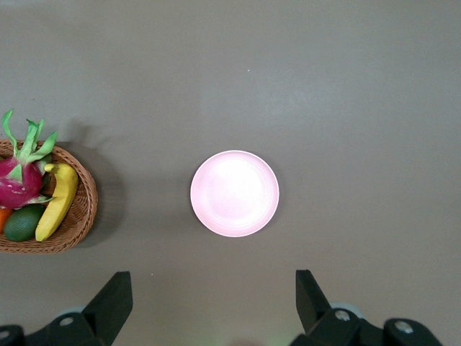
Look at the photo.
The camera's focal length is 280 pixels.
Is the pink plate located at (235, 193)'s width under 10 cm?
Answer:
No.
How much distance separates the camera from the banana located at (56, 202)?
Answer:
59.7 cm.
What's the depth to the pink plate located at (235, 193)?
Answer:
63.1 cm.
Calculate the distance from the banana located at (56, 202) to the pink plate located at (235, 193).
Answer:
38.8 cm.
